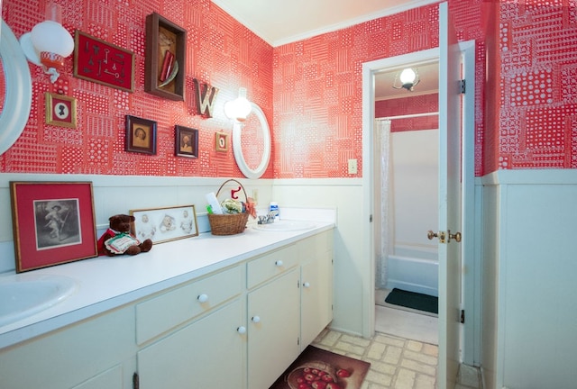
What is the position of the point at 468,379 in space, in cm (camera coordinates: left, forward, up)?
(-109, 175, -112)

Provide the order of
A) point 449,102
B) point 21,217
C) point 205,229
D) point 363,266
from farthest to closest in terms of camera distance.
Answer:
point 363,266, point 205,229, point 449,102, point 21,217

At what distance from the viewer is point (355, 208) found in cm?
222

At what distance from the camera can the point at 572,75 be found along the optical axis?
1143 mm

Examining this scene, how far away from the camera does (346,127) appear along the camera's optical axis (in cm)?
224

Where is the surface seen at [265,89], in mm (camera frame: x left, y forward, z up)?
(196, 2457, 894)

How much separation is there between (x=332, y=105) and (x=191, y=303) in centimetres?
181

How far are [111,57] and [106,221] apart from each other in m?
0.77

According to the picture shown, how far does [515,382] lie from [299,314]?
1044mm

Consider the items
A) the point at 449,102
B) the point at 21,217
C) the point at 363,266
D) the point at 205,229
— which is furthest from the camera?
the point at 363,266

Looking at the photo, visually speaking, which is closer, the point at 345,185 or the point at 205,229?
the point at 205,229

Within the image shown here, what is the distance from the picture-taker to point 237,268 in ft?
4.09

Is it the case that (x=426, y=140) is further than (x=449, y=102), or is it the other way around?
(x=426, y=140)

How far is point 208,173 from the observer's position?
6.26 feet

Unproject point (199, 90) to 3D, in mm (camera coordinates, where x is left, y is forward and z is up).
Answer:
(555, 1804, 650)

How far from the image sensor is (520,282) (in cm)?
120

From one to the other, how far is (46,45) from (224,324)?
1.27m

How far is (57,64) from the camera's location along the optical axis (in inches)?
44.6

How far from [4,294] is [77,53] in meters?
0.97

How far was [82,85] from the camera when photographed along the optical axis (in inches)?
49.5

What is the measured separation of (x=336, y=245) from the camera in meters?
2.29

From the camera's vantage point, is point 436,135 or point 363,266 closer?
point 363,266

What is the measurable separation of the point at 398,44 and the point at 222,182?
159cm
